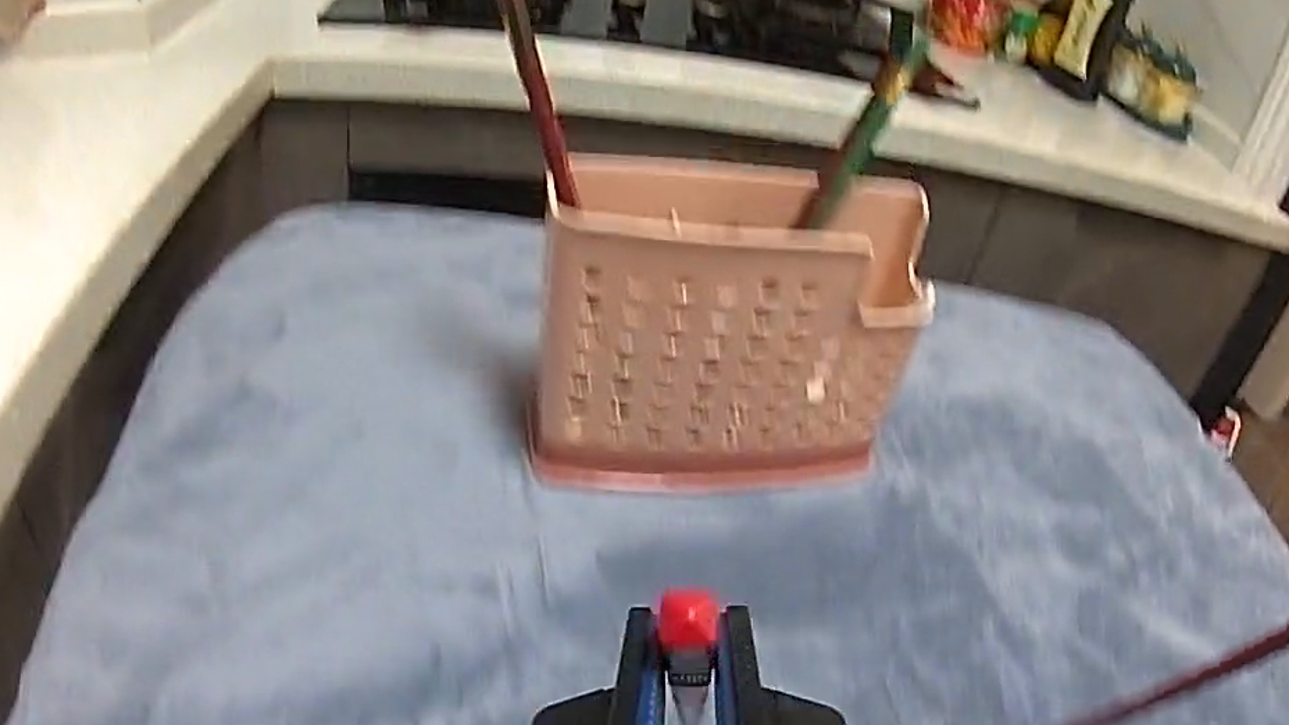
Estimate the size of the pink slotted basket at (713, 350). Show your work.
Physical span ≈ 16.1 cm
Opposite edges: (722, 488), (747, 165)
Span in the image = √((747 − 722)² + (488 − 165)²) = 324 px
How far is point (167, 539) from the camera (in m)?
0.338
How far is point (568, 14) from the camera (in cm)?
89.9
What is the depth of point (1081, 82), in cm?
112.6
